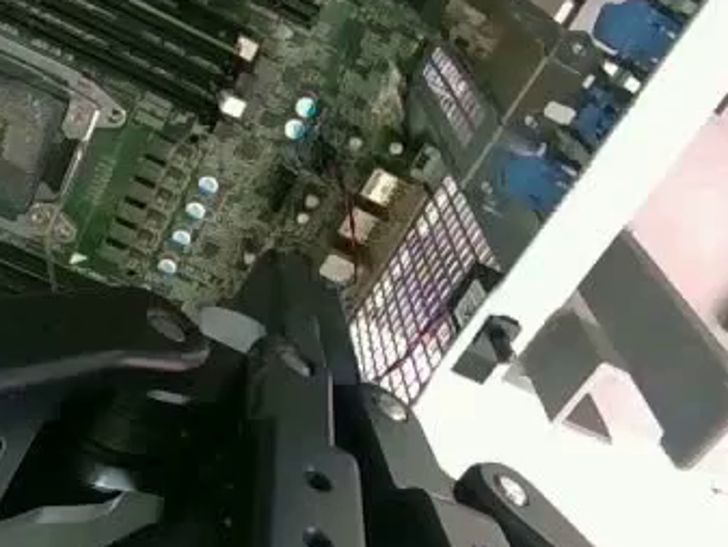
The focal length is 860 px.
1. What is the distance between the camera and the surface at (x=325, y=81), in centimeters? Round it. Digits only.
34
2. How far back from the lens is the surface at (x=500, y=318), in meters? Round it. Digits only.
0.22
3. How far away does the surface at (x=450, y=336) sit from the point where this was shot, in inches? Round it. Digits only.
9
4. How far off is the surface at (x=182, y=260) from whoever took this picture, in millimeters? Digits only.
364
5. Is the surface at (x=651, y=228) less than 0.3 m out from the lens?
nope
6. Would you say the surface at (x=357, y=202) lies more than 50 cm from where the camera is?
nope
